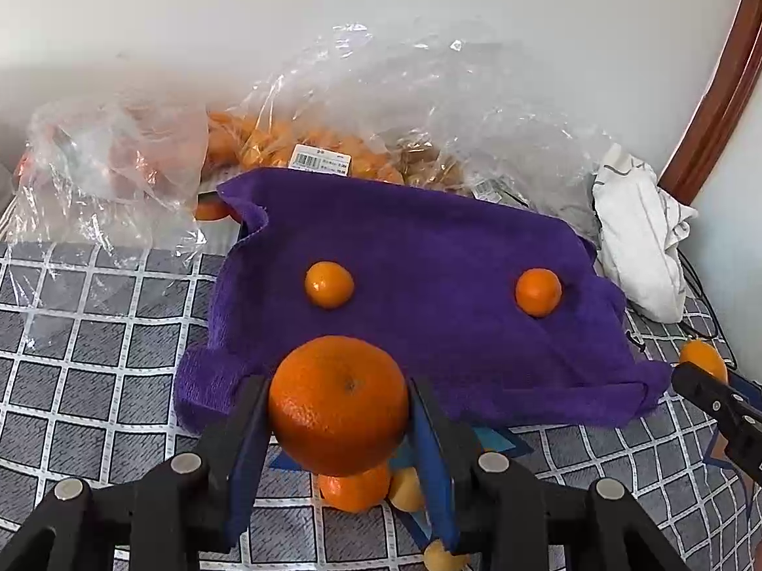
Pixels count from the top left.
Prompt: In normalised coordinates running from -1 at the left edge to +1 at the right edge, is the grey checked cloth near column 18, row 398's horizontal coordinate positive or negative?
Response: negative

Prompt: Where should a highlight box go to cover the grey checked cloth near column 18, row 398, right or left?
Response: left

